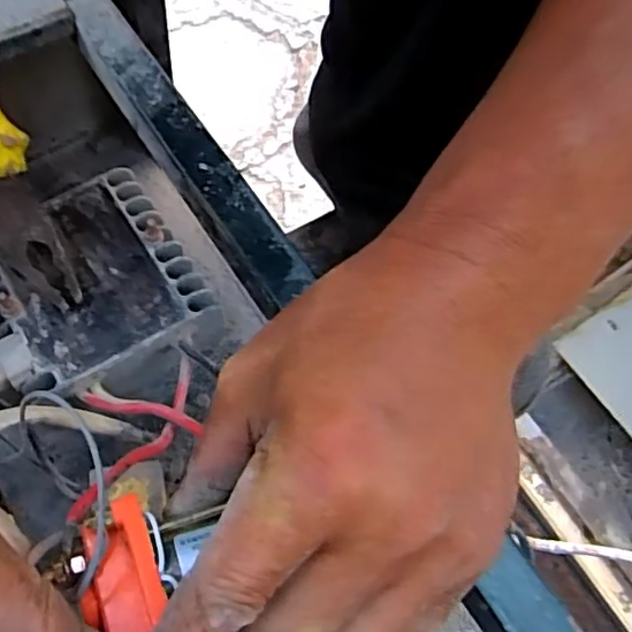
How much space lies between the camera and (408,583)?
16.6 cm

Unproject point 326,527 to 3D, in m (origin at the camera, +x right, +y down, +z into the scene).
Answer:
(0.002, 0.050, 0.152)

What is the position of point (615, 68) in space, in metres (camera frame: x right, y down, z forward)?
(0.074, -0.061, 0.184)

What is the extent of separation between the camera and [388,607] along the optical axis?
16.9 cm

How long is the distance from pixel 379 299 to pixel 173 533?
10.2 cm

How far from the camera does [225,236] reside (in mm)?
255

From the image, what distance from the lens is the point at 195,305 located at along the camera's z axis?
0.338 m

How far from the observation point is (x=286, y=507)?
15.0 cm

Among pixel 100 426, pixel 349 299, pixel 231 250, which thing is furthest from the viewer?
pixel 100 426

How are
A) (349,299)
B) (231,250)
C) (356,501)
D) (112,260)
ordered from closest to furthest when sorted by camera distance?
(356,501) → (349,299) → (231,250) → (112,260)

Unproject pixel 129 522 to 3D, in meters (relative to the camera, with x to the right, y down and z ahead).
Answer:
(-0.061, 0.067, 0.202)

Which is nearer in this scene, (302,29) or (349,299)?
(349,299)

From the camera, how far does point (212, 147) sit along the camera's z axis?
272 mm

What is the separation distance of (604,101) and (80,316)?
9.60 inches

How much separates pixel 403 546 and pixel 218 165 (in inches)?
6.78

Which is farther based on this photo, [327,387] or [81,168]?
[81,168]

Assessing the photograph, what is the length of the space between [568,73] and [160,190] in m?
0.281

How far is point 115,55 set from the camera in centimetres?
29.2

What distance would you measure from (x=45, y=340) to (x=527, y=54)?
0.789 feet

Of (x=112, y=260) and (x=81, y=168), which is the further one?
(x=81, y=168)

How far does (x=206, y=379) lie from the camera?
35.8 centimetres

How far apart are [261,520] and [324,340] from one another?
2.00 inches

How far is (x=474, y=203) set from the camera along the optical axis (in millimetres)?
190
